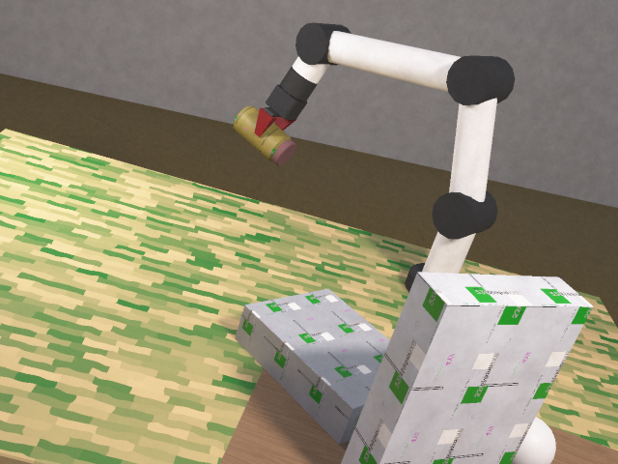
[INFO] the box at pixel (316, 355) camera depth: 1000 mm.
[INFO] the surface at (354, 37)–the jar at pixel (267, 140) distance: 267 mm.
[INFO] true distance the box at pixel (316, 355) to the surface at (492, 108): 516 mm.
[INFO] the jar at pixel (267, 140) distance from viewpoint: 1545 mm.
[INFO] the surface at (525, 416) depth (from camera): 890 mm.
